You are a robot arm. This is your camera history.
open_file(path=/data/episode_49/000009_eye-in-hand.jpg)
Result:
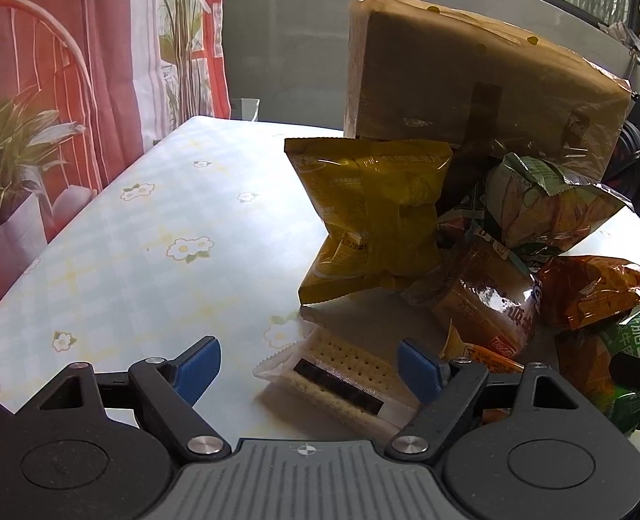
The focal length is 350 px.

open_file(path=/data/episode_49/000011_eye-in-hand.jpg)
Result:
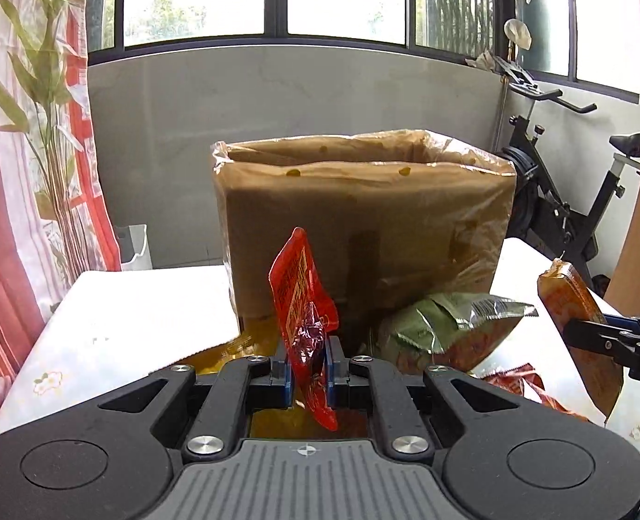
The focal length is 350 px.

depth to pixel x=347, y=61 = 141.7 centimeters
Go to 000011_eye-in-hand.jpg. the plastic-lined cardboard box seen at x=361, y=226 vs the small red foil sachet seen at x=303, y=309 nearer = The small red foil sachet
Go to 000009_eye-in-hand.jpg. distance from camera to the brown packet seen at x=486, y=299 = 22.4 centimeters
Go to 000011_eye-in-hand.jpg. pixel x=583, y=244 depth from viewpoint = 122.2 centimeters
